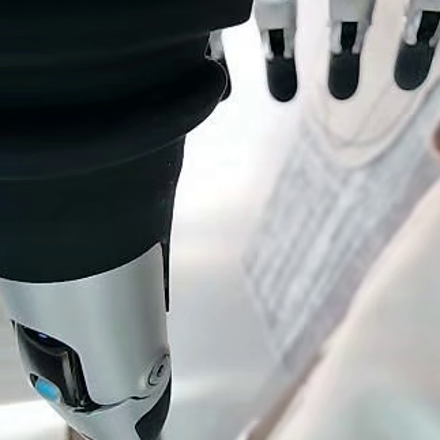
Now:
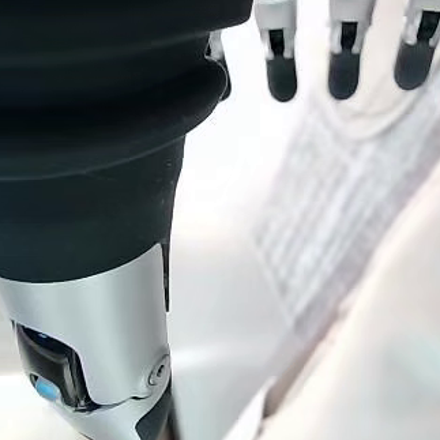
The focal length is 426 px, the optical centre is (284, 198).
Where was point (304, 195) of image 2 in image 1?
[294, 223]
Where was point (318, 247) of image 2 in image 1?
[307, 277]
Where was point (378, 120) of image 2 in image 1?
[368, 149]
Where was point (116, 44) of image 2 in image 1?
on the gripper
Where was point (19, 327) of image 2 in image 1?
on the gripper
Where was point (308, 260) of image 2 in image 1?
[297, 291]
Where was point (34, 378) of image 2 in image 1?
on the gripper
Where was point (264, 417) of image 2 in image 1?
out of view
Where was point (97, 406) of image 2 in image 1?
on the gripper
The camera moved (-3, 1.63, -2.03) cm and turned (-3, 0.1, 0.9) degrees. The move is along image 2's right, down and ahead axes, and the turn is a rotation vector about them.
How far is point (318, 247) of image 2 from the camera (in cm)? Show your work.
In image 1: (307, 277)
Lens distortion: small
Without the rotation = (307, 277) rotated by (3, -0.1, -0.9) degrees = (307, 254)
Parallax in x = 307 − 318 = -11 px
Pixels from centre = 307 − 284 = 23 px
Depth = (focal length × move right − pixels from centre × move ahead) ÷ parallax = (426 × (-3) − 23 × (-2.03)) ÷ (-11) = (-1278 − (-46.69)) ÷ (-11) = -1231.31 ÷ (-11) = 111.9 cm
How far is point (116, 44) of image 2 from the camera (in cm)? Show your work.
In image 1: it moves with the camera, so can't triangulate
Estimated depth ≈ 5.0 cm
